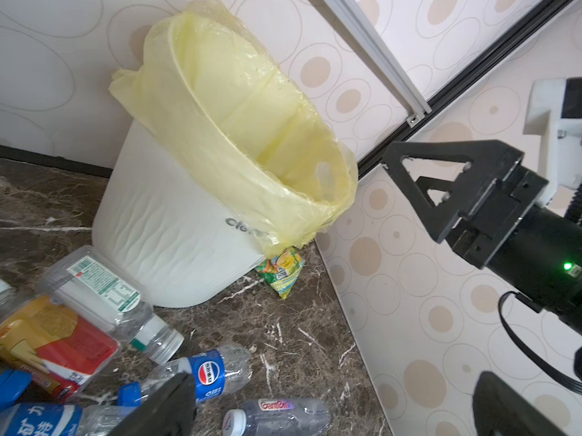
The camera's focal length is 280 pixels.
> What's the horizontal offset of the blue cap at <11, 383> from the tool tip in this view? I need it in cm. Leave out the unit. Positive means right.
-28.7
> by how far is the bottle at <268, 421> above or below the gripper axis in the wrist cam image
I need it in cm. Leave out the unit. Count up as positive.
-31.4
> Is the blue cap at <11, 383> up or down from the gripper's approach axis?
down
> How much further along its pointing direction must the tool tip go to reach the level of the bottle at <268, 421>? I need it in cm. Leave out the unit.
17.8
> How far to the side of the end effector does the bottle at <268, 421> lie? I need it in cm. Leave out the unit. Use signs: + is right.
-8.8
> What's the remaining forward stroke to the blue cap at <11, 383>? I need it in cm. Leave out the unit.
10.8
